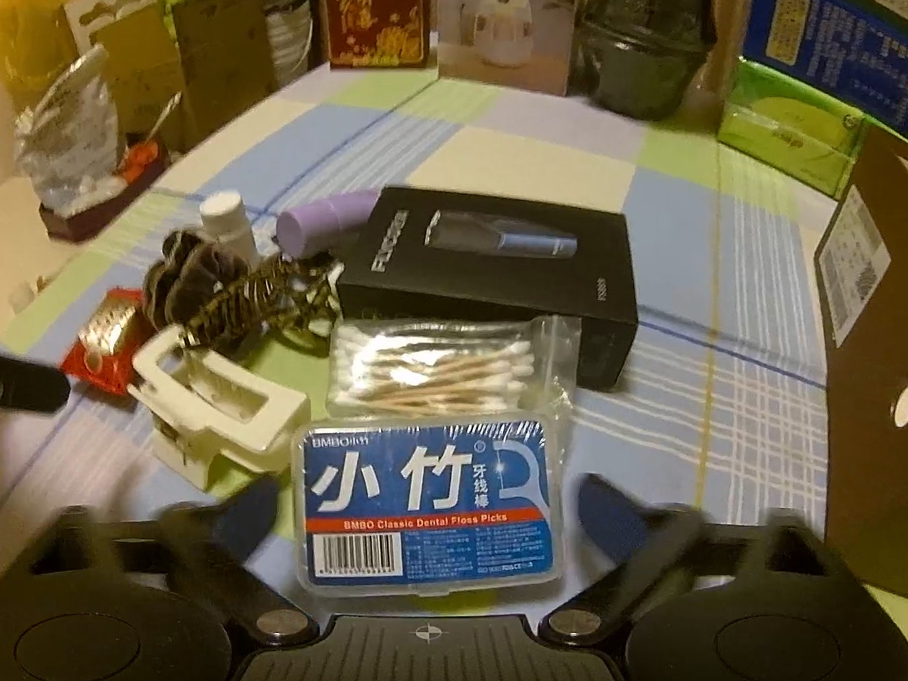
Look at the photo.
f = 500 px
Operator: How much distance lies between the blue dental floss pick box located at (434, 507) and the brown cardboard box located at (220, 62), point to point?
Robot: The distance from the blue dental floss pick box located at (434, 507) to the brown cardboard box located at (220, 62) is 46.7 inches.
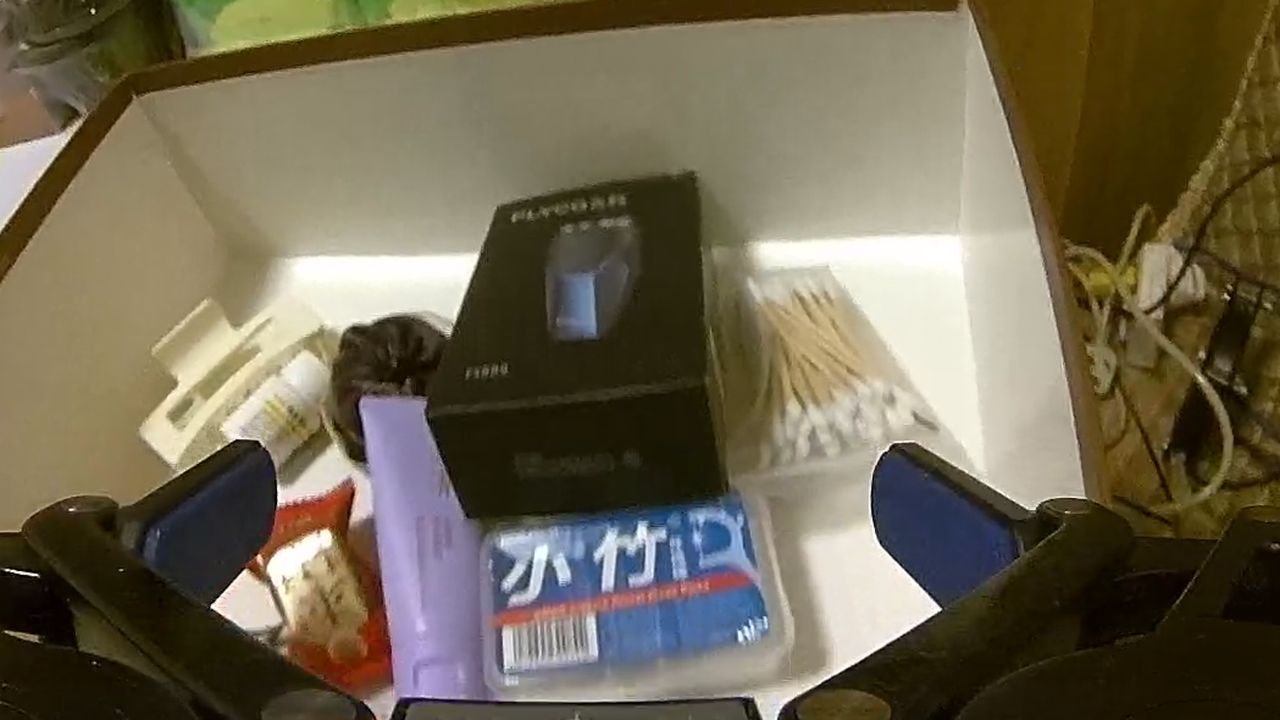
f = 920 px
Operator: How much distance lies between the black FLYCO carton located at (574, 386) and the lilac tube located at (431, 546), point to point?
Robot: The distance from the black FLYCO carton located at (574, 386) to the lilac tube located at (431, 546) is 2.8 inches.
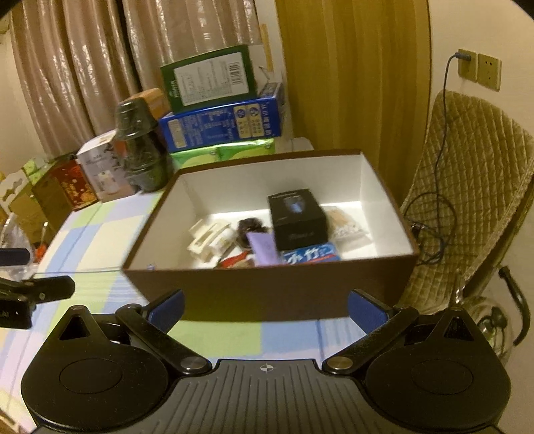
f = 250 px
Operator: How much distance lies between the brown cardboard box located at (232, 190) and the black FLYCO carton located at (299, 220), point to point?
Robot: The distance from the brown cardboard box located at (232, 190) to the black FLYCO carton located at (299, 220) is 6.8 inches.
